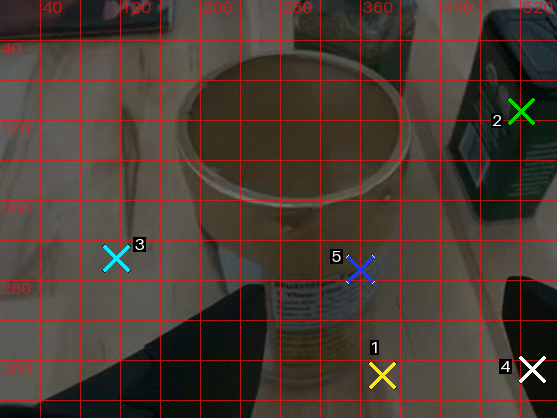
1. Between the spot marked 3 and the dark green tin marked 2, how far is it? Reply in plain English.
The distance is about 18.5 cm.
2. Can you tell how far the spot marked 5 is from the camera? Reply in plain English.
I'd say 13.1 cm.
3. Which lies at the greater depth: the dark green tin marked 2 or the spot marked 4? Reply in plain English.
The dark green tin marked 2 sits farther back.
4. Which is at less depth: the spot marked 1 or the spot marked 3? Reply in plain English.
The spot marked 1, I think.
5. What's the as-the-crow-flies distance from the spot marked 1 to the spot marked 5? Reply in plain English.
About 8.3 cm.
